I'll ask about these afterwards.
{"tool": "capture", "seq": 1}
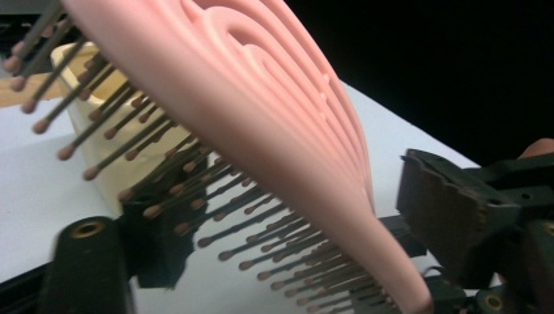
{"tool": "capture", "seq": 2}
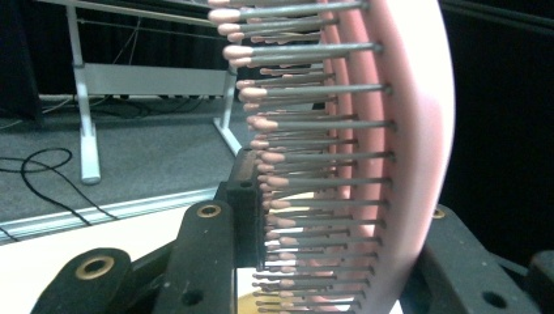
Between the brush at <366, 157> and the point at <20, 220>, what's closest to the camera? brush at <366, 157>
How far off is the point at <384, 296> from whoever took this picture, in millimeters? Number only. 71
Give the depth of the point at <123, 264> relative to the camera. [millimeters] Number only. 57
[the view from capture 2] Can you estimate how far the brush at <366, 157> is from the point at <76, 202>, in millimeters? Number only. 1353
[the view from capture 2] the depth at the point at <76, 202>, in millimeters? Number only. 1123
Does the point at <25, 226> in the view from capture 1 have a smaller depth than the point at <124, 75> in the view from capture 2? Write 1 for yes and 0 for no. 1
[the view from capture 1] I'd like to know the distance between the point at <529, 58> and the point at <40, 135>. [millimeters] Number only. 926
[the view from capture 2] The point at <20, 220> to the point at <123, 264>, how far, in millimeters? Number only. 1310
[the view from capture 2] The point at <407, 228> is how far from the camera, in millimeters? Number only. 60
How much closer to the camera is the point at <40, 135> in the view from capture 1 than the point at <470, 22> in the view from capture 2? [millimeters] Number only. 632
